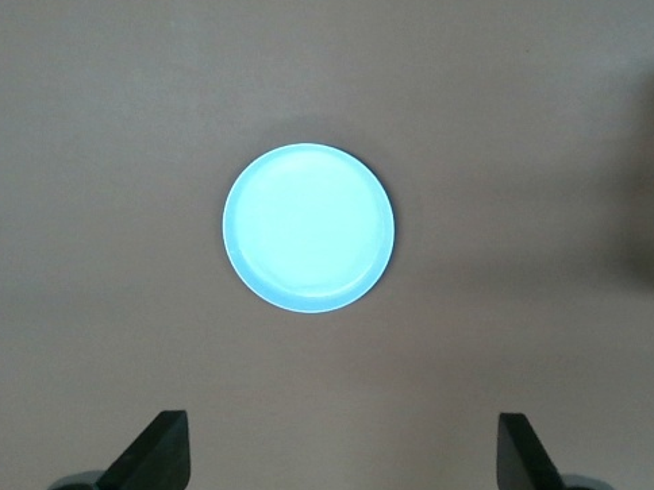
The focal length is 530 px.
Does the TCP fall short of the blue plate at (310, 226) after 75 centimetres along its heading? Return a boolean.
False
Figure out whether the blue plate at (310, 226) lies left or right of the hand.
Hmm, left.
